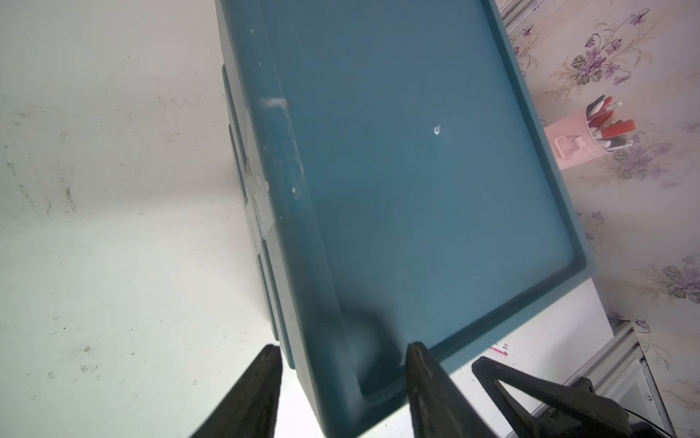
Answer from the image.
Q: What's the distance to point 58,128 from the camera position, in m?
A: 0.250 meters
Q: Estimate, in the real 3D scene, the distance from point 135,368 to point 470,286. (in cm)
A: 30.7 centimeters
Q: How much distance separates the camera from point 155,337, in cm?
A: 24.6 centimeters
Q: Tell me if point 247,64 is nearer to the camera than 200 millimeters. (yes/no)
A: Yes
